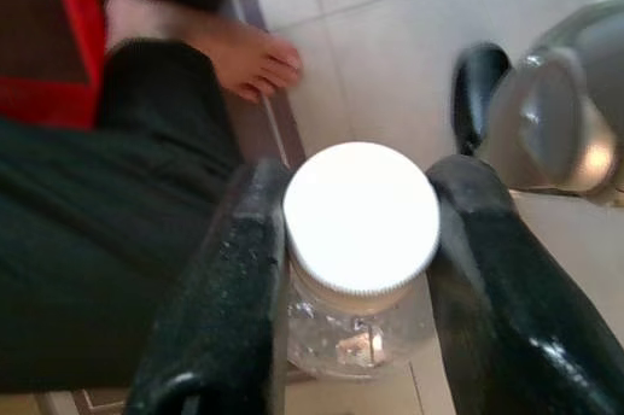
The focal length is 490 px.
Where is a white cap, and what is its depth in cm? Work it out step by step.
Pixel: (360, 205)
Edges: (350, 143), (375, 295)
Span in the image = √((375 − 350)² + (295 − 143)²) = 154 px
Physical span ≈ 2.7 cm
Distance from the camera = focal length × physical span ÷ span in the image = 490 × 2.7 ÷ 154 = 8.6 cm
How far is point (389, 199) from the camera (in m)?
0.08
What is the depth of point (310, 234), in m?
0.08
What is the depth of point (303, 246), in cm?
7.8
